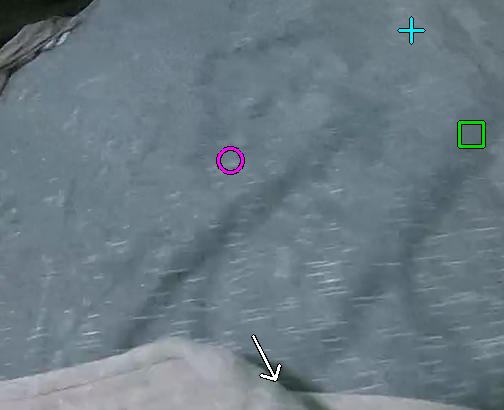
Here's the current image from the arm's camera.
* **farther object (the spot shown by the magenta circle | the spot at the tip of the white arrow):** spot shown by the magenta circle
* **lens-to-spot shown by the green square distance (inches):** 10.7
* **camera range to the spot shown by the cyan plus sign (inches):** 13.8
